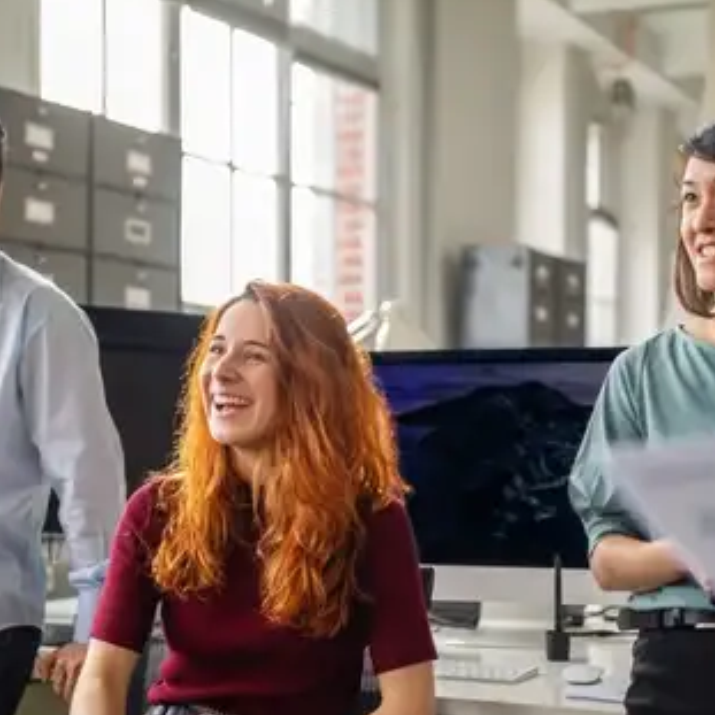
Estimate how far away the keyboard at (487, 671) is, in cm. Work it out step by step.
Edges: (436, 665), (538, 674)
Real span: about 16.2 cm
Apparent span = sqrt((538 - 436)^2 + (674 - 665)^2) = 102 px
Focal length: about 1510 px
Depth = focal length * real span / apparent span = 1510 * 16.2 / 102 = 239.8 cm
